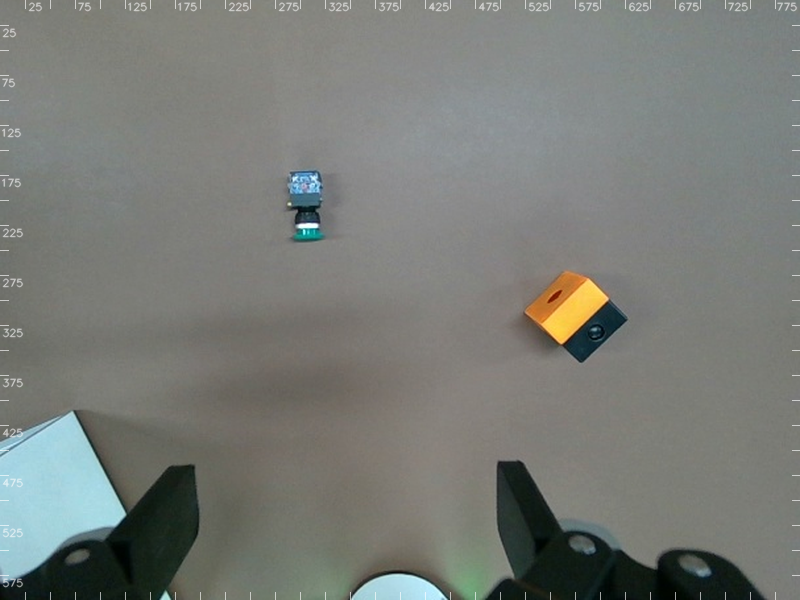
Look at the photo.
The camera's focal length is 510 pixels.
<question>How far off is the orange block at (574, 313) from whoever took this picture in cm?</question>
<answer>Approx. 55.1 cm.</answer>
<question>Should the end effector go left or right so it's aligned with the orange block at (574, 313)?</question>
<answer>Right.</answer>
